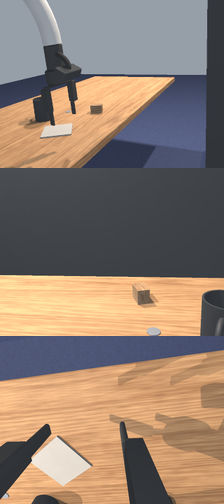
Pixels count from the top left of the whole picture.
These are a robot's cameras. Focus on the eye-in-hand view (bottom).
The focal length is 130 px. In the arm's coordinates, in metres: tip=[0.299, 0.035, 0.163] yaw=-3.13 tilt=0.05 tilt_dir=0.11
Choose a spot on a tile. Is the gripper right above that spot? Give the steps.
Tile: at (60, 461)
Going straight down, the gripper lands at: (97, 404)
Error right in the picture ~ -0.096 m
Error up in the picture ~ -0.136 m
Picture right, in the arm's axes = (cos(yaw), sin(yaw)) = (cos(-3.13), sin(-3.13)) = (-1.000, -0.012)
Picture up, in the arm's axes = (-sin(yaw), cos(yaw)) = (0.012, -1.000)
Move = error right * picture right + error up * picture up = -0.096 * (-1.000, -0.012) + (-0.136) * (0.012, -1.000) = (0.094, 0.137) m
New position = tip + move = (0.299, 0.035) + (0.094, 0.137) = (0.393, 0.172) m
Distance to move = sqrt(0.094**2 + 0.137**2) = 0.166 m
Lined up (within 0.02 m)? 0.166 >= 0.02, so no
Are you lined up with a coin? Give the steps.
Coin: at (5, 496)
Going straight down, the gripper lands at: (97, 404)
Error right in the picture ~ -0.282 m
Error up in the picture ~ -0.267 m
Picture right, in the arm's axes = (cos(yaw), sin(yaw)) = (cos(-3.13), sin(-3.13)) = (-1.000, -0.012)
Picture up, in the arm's axes = (-sin(yaw), cos(yaw)) = (0.012, -1.000)
Move = error right * picture right + error up * picture up = -0.282 * (-1.000, -0.012) + (-0.267) * (0.012, -1.000) = (0.279, 0.270) m
New position = tip + move = (0.299, 0.035) + (0.279, 0.270) = (0.578, 0.305) m
Distance to move = sqrt(0.279**2 + 0.270**2) = 0.388 m
Lined up (within 0.02 m)? 0.388 >= 0.02, so no
